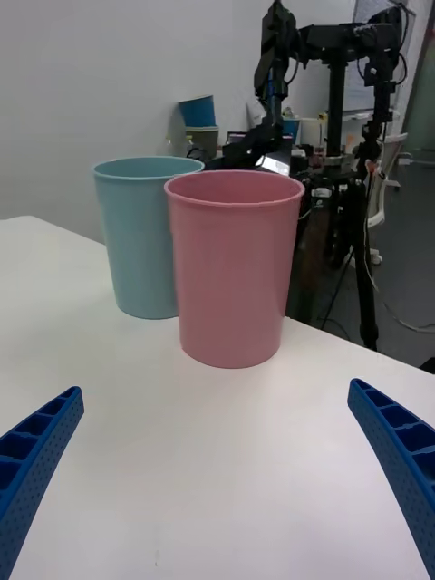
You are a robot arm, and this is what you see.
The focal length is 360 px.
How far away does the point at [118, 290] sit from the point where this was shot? 57.2 centimetres.
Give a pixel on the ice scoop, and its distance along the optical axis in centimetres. Ice scoop not visible.
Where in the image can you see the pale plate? Not in view.
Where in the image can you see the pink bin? [234, 273]
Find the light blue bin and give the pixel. [136, 236]
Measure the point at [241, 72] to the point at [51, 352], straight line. 239.8 centimetres.
